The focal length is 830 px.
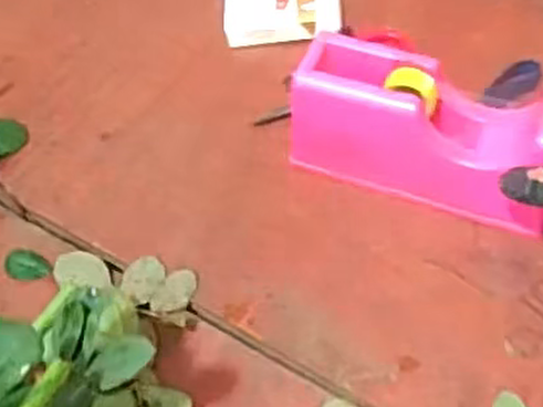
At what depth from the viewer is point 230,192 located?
0.650 metres

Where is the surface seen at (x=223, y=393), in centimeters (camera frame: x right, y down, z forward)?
(-3.2, 12.6, 56.0)

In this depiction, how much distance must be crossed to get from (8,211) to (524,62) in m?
0.444

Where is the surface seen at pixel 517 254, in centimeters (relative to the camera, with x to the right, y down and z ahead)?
(17.8, 3.7, 60.2)

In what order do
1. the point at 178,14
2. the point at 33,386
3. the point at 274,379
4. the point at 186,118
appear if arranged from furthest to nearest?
the point at 178,14, the point at 186,118, the point at 274,379, the point at 33,386

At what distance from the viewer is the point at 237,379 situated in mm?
564

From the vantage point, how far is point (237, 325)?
1.897 ft

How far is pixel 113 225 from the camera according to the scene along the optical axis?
2.122 feet

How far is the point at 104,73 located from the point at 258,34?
0.462ft

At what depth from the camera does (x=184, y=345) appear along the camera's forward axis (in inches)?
22.80

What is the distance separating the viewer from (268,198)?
646 mm

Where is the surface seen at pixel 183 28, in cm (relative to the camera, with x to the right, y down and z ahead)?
(-8.2, -16.2, 77.2)

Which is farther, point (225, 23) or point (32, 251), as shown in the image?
point (225, 23)

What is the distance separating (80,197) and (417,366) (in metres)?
0.294

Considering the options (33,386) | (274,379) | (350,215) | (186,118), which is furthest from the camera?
(186,118)

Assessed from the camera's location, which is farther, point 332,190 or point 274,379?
point 332,190

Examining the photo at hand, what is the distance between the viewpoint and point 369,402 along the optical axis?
0.546 metres

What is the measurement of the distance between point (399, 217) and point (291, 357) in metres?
0.140

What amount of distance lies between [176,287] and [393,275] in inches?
6.15

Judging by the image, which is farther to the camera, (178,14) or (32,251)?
(178,14)

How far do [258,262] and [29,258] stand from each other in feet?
0.570

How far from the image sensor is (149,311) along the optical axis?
588mm

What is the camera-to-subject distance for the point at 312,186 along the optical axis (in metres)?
0.649
